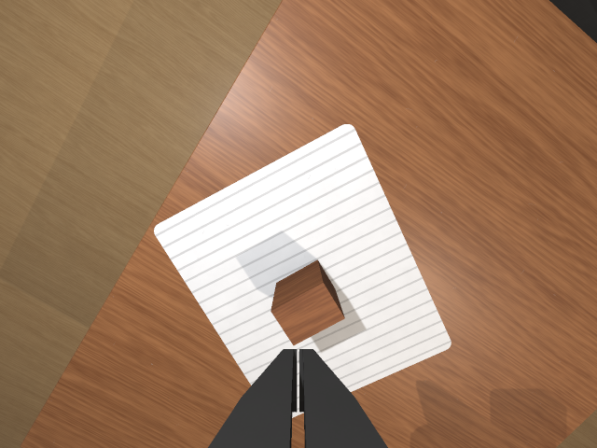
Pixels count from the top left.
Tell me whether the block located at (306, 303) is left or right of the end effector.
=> right
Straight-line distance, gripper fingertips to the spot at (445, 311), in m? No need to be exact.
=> 0.45
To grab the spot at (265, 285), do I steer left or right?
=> left
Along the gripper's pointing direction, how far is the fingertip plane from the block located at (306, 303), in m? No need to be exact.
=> 0.22
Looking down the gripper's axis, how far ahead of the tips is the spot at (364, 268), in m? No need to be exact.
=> 0.32
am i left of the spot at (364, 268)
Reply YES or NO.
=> YES.
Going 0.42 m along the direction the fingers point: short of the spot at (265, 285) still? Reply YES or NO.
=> NO.
